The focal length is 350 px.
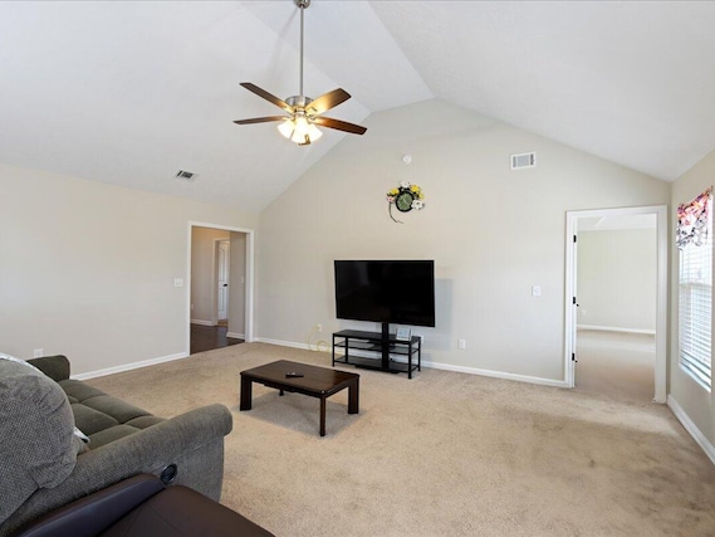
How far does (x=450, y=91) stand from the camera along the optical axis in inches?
164

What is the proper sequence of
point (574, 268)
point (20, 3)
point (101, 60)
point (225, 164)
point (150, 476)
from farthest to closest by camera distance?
point (225, 164)
point (574, 268)
point (101, 60)
point (20, 3)
point (150, 476)

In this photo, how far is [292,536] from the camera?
184 cm

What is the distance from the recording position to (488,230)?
4.48m

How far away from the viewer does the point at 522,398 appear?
3722mm

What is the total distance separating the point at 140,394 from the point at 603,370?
19.0 ft

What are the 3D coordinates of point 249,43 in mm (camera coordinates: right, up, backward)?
(-1057, 2215, -3553)

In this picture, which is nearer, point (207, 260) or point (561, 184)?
point (561, 184)

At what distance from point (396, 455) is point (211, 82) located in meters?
4.02

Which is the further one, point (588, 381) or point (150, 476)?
point (588, 381)

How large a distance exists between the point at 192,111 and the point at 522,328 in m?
4.65

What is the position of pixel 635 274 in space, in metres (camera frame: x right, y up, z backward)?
(6.41, -0.15, -7.88)

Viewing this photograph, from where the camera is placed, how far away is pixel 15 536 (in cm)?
114

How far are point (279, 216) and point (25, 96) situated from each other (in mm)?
3497

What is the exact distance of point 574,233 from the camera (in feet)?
13.2

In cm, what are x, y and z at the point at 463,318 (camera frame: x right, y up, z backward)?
(140, -67, -464)

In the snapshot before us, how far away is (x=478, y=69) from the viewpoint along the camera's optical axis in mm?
3174

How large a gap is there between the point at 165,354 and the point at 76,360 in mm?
1055

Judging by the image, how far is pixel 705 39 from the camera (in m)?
1.59

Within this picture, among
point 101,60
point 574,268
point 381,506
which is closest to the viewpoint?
point 381,506

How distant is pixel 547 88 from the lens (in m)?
2.89

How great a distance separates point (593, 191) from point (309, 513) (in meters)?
4.16

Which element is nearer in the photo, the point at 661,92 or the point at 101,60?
the point at 661,92
